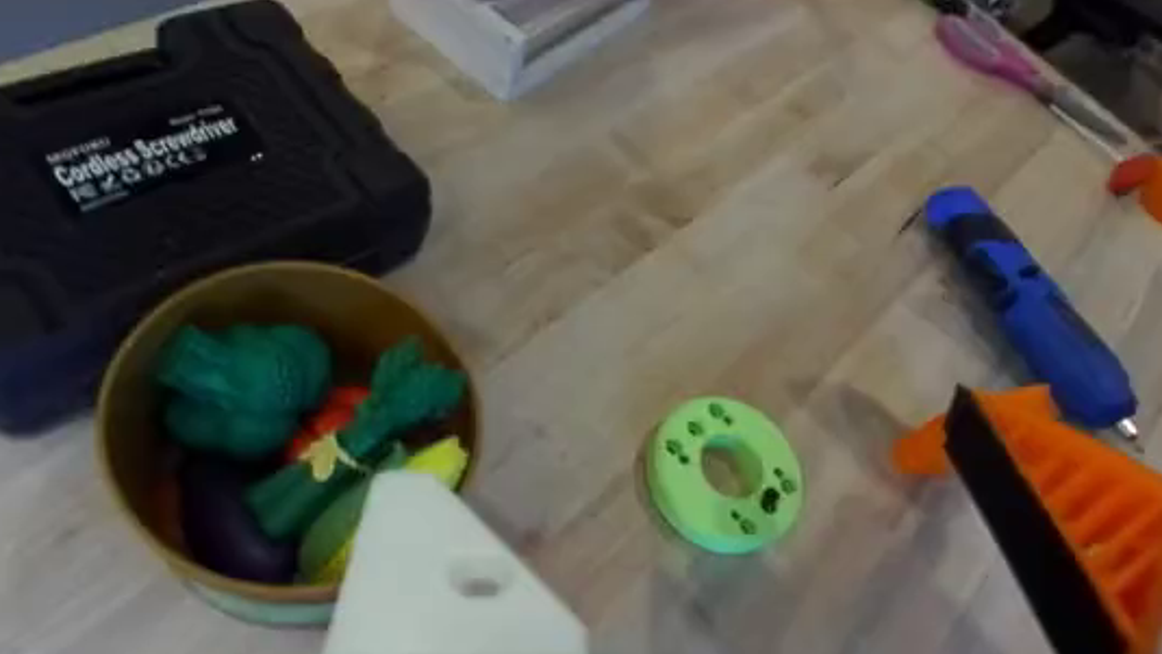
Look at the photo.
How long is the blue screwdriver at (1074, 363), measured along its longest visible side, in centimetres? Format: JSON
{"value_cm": 22.1}
